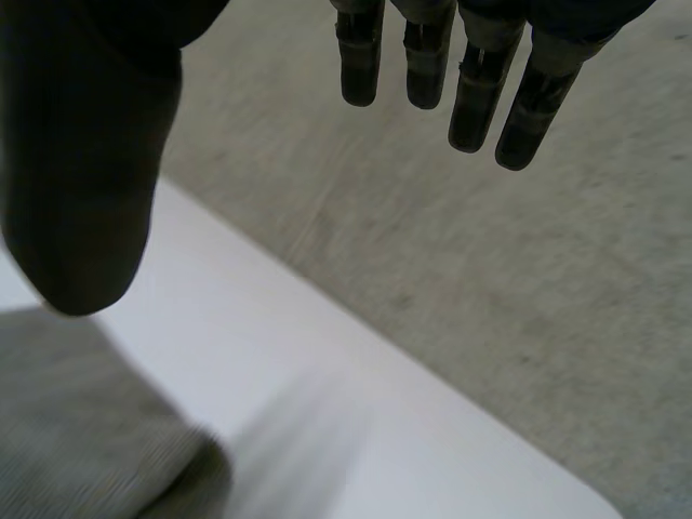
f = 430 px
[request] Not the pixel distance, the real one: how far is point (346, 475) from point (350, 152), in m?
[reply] My estimate is 0.47 m.
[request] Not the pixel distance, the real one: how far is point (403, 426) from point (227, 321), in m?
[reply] My estimate is 0.26 m.
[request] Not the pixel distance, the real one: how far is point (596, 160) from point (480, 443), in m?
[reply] My estimate is 0.42 m.
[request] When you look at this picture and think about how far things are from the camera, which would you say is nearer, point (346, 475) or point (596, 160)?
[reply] The nearer one is point (346, 475).
